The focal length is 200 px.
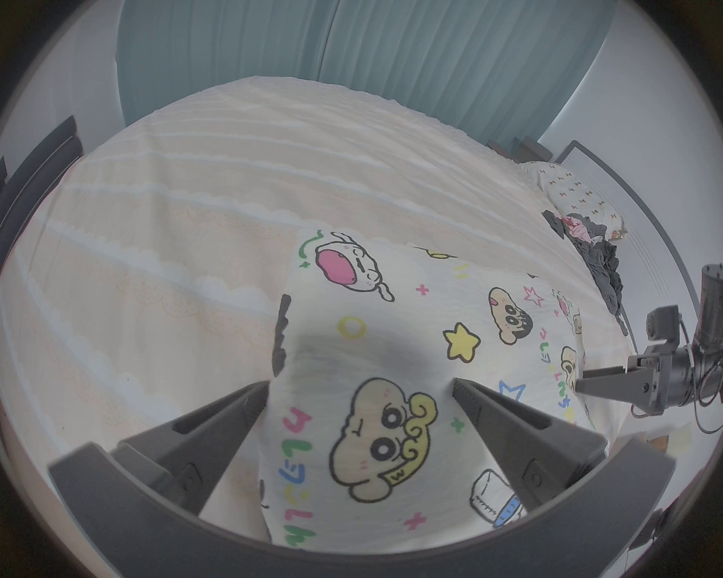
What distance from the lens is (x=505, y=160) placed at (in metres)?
0.841

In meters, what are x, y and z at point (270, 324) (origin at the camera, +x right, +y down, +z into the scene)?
(-0.051, 0.020, 0.105)

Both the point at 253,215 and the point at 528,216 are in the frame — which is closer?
the point at 253,215

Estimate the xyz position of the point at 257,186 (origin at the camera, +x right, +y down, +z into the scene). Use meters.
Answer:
(-0.098, -0.098, 0.160)

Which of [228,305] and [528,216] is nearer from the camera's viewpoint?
[228,305]

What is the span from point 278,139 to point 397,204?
195 millimetres

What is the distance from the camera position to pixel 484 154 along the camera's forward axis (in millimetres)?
637

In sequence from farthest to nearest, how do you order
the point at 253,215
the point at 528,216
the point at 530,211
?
the point at 530,211
the point at 528,216
the point at 253,215

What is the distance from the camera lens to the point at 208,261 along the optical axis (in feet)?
0.364

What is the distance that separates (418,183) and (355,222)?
14.5cm

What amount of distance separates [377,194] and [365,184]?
19 mm

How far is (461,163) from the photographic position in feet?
1.288

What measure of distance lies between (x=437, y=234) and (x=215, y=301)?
204 millimetres

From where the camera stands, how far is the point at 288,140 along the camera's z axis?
0.732 ft

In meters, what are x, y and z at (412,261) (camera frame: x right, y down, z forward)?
(0.033, -0.017, 0.119)

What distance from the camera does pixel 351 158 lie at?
231 millimetres

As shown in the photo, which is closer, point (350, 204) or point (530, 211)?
point (350, 204)

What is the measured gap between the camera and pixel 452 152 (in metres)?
0.430

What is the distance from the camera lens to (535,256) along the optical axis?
0.848 feet

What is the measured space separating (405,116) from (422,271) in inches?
28.83

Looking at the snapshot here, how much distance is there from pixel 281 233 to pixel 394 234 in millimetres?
98

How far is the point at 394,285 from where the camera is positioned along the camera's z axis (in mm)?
105

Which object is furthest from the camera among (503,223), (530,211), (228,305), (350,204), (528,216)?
(530,211)
